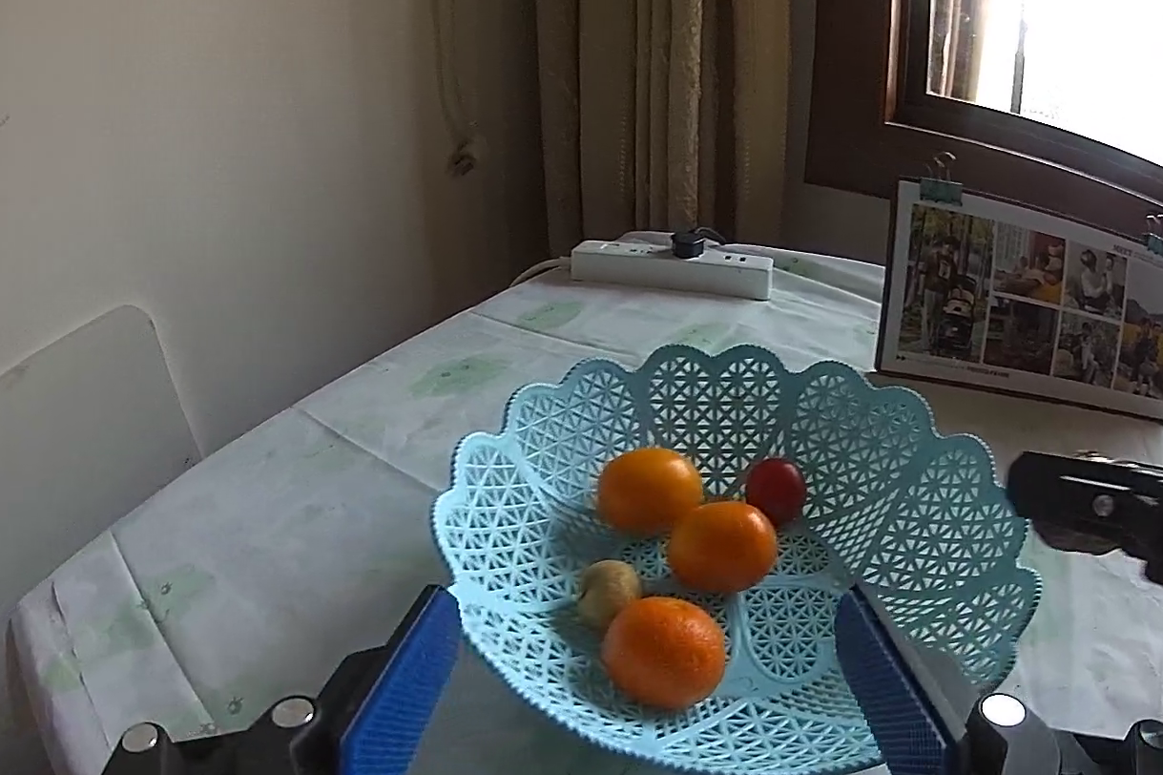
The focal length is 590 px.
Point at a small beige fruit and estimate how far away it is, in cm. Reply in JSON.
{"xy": [609, 583], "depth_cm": 20.2}
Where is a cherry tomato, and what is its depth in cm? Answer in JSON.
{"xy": [773, 484], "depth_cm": 25.5}
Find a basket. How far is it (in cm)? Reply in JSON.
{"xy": [911, 514], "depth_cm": 23.6}
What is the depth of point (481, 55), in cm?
67.6
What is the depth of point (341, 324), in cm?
65.8
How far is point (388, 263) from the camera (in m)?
0.692
